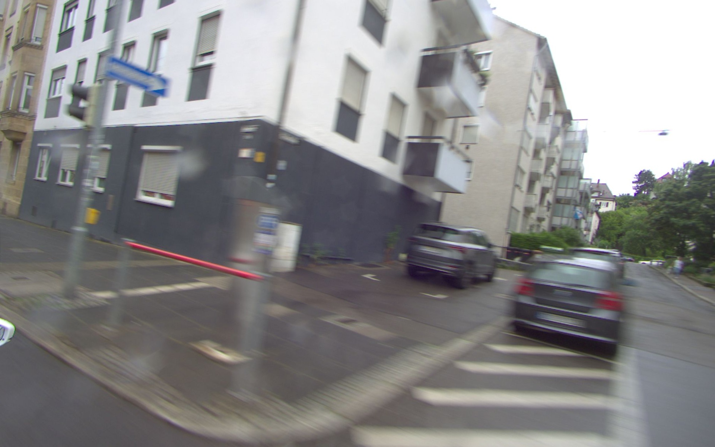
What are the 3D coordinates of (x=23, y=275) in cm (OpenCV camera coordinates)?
(-550, 65, 601)

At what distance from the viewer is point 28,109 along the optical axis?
1793 centimetres

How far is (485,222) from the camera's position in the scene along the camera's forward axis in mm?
25887

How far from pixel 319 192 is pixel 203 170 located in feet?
9.28

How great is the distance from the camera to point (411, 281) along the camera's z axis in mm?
10174

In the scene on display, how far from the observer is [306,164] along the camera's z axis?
8.90 m

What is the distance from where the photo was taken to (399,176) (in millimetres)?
12678

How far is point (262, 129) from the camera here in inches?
307

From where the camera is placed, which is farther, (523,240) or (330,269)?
(523,240)

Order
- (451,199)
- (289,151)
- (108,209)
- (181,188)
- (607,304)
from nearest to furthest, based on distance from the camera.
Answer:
(607,304) < (289,151) < (181,188) < (108,209) < (451,199)

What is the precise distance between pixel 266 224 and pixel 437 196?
12.4 metres

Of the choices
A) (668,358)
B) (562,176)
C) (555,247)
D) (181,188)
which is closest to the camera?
(668,358)

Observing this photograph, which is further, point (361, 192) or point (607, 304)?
point (361, 192)

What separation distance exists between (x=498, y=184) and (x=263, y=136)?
21409 mm

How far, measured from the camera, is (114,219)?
1144 cm

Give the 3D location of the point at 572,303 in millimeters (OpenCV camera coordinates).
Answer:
(3266, 1037, 5626)

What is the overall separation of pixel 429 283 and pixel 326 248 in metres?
2.99

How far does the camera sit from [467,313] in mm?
7178

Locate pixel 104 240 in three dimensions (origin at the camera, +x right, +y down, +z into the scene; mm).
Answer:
(-8002, 222, 11570)

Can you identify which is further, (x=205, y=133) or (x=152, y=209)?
(x=152, y=209)

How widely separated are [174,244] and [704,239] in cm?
4543

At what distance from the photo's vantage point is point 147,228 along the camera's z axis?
1014cm

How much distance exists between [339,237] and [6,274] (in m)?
6.81
